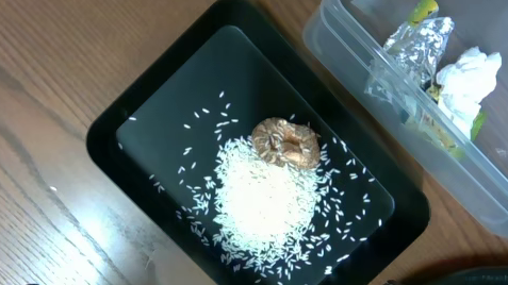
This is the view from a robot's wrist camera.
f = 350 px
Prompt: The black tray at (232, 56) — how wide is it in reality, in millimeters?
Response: 197 millimeters

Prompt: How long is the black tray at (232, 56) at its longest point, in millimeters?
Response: Maybe 279 millimeters.

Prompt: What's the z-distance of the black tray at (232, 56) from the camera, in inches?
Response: It's roughly 12.6 inches from the lens.

